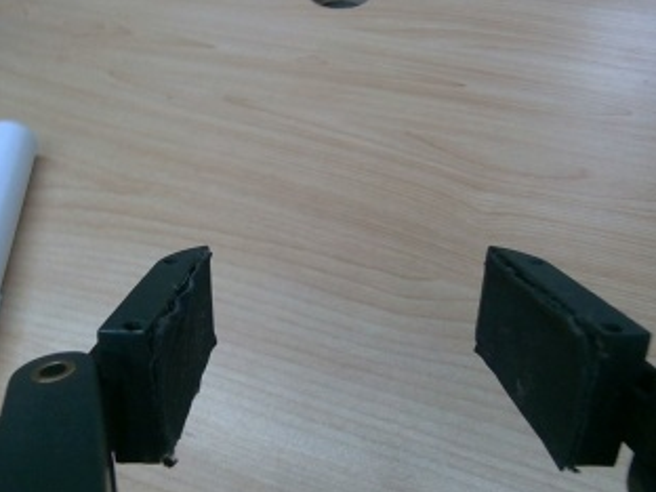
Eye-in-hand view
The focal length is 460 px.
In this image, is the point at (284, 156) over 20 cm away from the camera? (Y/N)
Y
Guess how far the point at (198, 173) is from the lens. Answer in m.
0.248 m
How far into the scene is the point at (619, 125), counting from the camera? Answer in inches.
10.8 in
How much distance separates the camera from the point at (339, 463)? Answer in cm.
16.2 cm
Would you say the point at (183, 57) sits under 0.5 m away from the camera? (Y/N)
Y
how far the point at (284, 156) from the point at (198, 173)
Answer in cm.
4.9 cm
